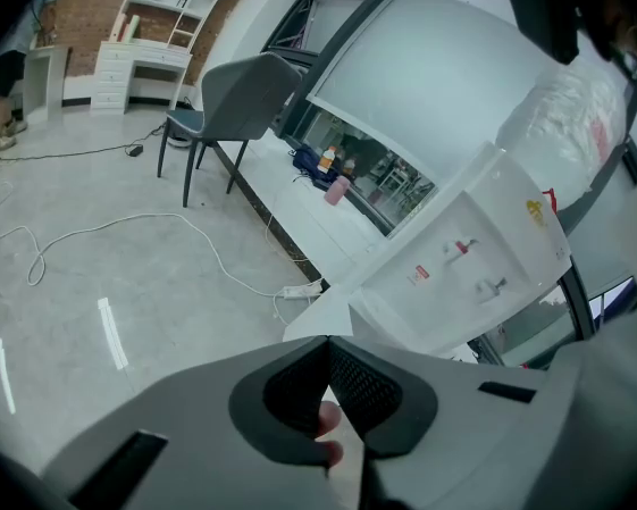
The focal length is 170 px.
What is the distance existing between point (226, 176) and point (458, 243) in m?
1.478

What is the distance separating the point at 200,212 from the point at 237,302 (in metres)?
0.571

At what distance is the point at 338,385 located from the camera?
0.302 ft

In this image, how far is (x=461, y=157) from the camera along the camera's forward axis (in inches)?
25.08

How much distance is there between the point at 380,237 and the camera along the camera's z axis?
0.881 m

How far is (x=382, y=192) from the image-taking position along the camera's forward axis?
3.439ft

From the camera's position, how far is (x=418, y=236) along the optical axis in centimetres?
30.0

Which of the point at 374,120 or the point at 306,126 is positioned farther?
the point at 306,126

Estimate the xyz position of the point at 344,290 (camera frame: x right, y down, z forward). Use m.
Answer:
(0.063, 0.086, 0.408)

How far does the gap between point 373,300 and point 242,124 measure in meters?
0.880

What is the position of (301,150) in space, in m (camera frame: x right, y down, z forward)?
(-0.108, -0.627, 0.928)

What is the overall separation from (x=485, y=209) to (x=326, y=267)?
705 mm

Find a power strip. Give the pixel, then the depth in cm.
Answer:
(300, 292), 82.0 cm

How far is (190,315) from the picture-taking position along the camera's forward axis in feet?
1.745

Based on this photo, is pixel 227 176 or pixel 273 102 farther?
pixel 227 176

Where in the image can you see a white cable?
(141, 217)

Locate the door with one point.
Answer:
(319,322)

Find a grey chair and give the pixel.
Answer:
(239, 98)

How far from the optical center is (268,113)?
2.178 feet

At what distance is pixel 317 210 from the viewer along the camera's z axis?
0.810 metres
